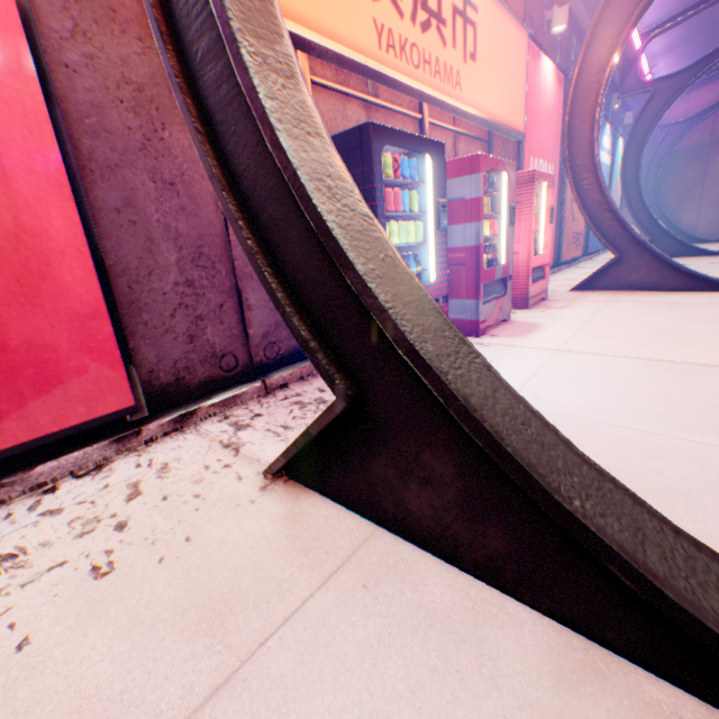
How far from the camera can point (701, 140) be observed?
16.0 meters

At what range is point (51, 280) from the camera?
206 centimetres

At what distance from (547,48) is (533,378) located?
8.76m

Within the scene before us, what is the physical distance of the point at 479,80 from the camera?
17.1 ft

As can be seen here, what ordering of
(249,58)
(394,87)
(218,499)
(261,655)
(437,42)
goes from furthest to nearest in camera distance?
(437,42), (394,87), (218,499), (249,58), (261,655)

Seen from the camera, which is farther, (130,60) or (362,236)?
(130,60)

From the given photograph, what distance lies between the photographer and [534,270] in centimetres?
599

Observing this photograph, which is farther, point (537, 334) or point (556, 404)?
point (537, 334)

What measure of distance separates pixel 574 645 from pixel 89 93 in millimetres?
3553

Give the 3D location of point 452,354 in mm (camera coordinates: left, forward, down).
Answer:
(-307, 1190, -17)

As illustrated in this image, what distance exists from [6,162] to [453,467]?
8.70 feet

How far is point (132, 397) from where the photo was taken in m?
2.45

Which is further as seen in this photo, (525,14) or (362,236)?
(525,14)

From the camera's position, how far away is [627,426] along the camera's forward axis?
220 centimetres

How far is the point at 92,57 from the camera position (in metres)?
2.19

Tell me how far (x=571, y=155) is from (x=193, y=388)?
7.39 m

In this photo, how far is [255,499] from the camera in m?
1.86

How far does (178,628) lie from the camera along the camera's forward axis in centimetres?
124

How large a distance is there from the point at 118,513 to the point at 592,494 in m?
2.12

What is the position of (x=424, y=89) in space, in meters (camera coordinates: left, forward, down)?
(-0.76, 4.25, -3.19)

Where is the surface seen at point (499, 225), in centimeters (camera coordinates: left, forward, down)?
(-185, 476, -178)

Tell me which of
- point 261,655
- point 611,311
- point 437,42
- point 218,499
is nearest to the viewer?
point 261,655

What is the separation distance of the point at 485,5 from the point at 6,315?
6803 mm
